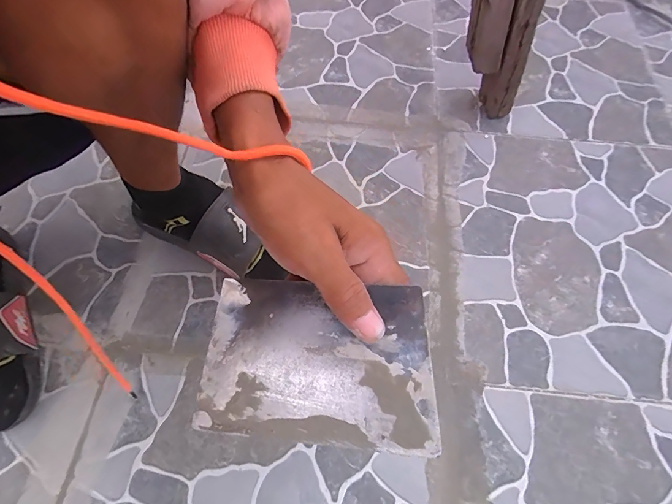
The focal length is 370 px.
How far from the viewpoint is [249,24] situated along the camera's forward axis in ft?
0.743

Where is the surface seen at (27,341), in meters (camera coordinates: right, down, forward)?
(-0.348, 0.101, 0.415)

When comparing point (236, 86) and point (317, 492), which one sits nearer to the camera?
point (236, 86)

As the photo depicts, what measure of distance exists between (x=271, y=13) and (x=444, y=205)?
37.0cm

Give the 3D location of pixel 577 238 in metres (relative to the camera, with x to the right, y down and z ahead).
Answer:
(0.338, -0.018, 0.516)

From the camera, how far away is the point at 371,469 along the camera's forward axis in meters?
0.383

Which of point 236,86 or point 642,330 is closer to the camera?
point 236,86

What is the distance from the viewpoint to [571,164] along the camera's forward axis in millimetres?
573

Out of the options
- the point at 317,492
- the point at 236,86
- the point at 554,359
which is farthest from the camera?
the point at 554,359

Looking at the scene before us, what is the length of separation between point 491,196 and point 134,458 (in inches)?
21.73

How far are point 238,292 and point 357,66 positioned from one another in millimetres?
561

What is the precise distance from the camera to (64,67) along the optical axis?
18.2cm

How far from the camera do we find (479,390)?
422 millimetres

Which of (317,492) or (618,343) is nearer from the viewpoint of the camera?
(317,492)

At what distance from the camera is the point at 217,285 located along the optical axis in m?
0.473

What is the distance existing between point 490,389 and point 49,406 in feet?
1.614

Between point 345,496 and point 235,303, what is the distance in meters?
0.271

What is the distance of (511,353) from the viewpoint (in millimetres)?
440

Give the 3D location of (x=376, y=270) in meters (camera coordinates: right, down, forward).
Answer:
(0.023, 0.011, 0.209)

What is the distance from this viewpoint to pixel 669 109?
637mm

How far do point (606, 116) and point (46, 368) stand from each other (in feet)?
2.899

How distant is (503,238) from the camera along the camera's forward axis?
1.672 ft

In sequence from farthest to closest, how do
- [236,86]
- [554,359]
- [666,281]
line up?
1. [666,281]
2. [554,359]
3. [236,86]
